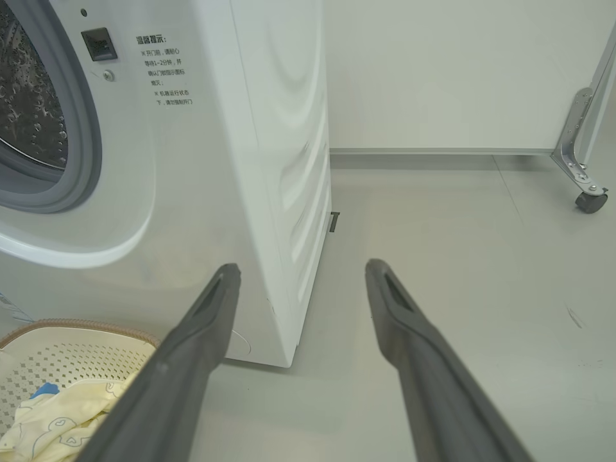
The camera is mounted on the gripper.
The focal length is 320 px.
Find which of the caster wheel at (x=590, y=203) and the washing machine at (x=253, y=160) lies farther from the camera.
the caster wheel
